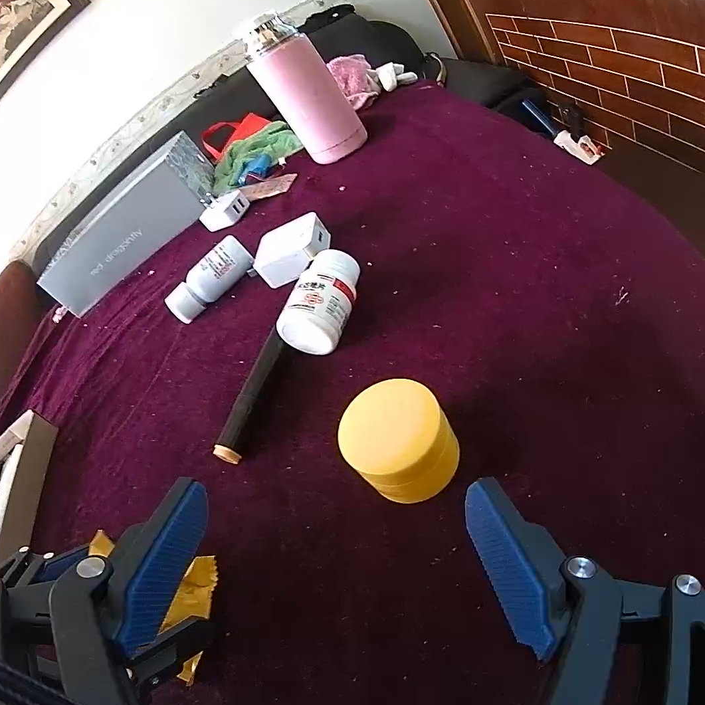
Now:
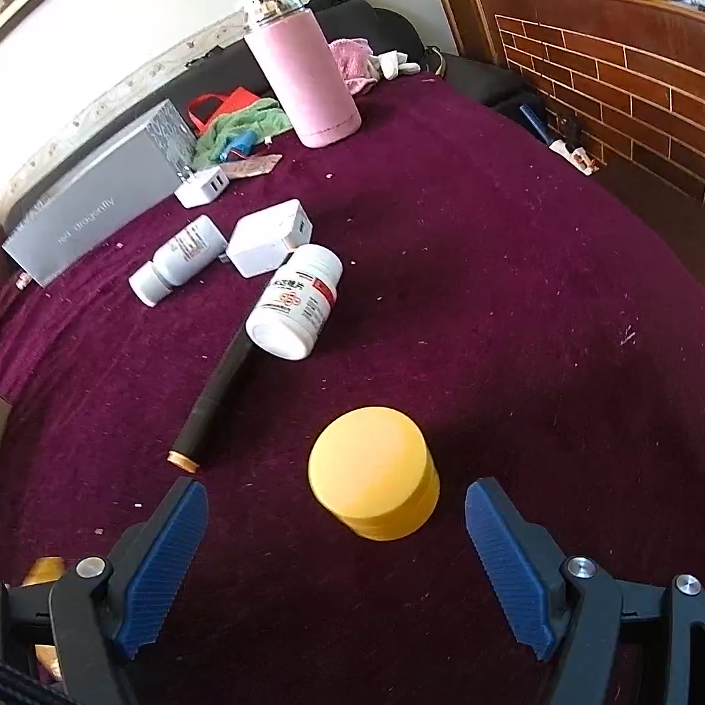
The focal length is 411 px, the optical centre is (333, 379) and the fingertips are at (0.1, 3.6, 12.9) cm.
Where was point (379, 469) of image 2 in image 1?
[400, 431]
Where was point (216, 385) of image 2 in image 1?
[253, 382]
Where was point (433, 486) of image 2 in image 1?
[451, 447]
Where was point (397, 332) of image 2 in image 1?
[413, 319]
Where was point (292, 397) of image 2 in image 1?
[322, 387]
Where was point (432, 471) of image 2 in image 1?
[450, 433]
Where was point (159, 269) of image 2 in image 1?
[192, 288]
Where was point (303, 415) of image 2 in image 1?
[333, 401]
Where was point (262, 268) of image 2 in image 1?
[288, 277]
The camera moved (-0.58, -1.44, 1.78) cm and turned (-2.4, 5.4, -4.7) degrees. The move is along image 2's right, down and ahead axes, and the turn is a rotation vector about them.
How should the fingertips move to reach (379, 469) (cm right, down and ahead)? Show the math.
Same point in image 1: (400, 431)
Lens distortion: small
Corrected for the turn = (400, 431) rotated by (2.4, -5.4, 4.7) degrees = (357, 417)
Shift in y = 417 - 469 = -52 px
Pixels from centre = 417 - 379 = 38 px
Depth = (focal length · move down - pixels from centre · move ahead) / shift = (411 · (-1.44) - 38 · 1.78) / (-52) = (-591.84 - 67.64) / (-52) = -659.48 / (-52) = 12.7 cm
Right of the camera = (x - centre x) · depth / focal length = (379 - 333) · 12.7 / 411 = 1.4 cm
Down from the camera = (y - centre y) · depth / focal length = (469 - 379) · 12.7 / 411 = 2.8 cm
From the fingertips = (right, down, depth) - fingertips = (1.4, 2.8, 12.7) - (0.1, 3.6, 12.9) = (1.3, -0.8, -0.2) cm
If I closed now, would that point be between the fingertips? yes
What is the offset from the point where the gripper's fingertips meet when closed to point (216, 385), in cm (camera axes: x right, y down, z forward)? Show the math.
Same point in image 1: (253, 382)
Lens distortion: small
Corrected for the turn = (253, 382) rotated by (2.4, -5.4, 4.7) degrees = (213, 356)
Shift in y = 356 - 385 = -29 px
Pixels from centre = 356 - 379 = -23 px
Depth = (focal length · move down - pixels from centre · move ahead) / shift = (411 · (-1.44) - (-23) · 1.78) / (-29) = (-591.84 - (-40.94)) / (-29) = -550.9 / (-29) = 19.0 cm
Right of the camera ≈ -5.6 cm
Down from the camera ≈ 0.3 cm
From the fingertips = (right, down, depth) - fingertips = (-5.6, 0.3, 19.0) - (0.1, 3.6, 12.9) = (-5.7, -3.3, 6.1) cm
If I closed now, would that point be between the fingertips? no
